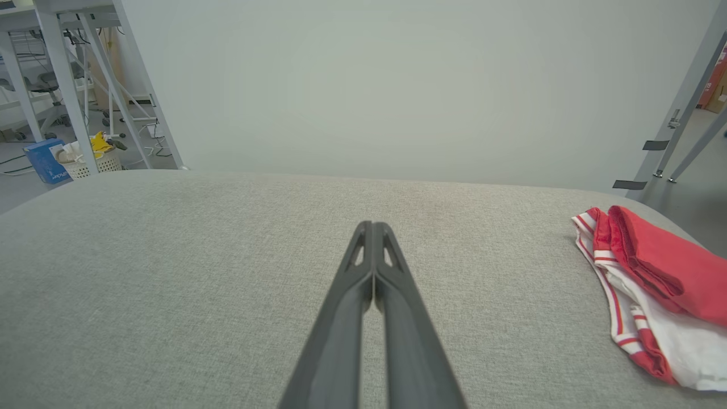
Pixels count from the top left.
Operator: Which is further into the scene, point [208, 384] or point [205, 71]?
Robot: point [205, 71]
Operator: distance camera point [655, 26]
I need it in inches.
Robot: 17.4
Operator: Depth reading at point [107, 332]? I need it in inches.
Robot: 9.4
Operator: I'd like to know the distance between point [107, 332] and point [165, 83]. I need it in inches.
Robot: 27.6
Operator: distance from point [209, 20] to point [172, 293]? I need it in inches.
Robot: 24.2
Operator: How much further from the camera does point [165, 83] appear to be than point [172, 293]? I need it in inches.
Robot: 17.6
Operator: Find the real distance, not the image one, between point [655, 26] and point [205, 71]. I need it in inches.
Robot: 36.0
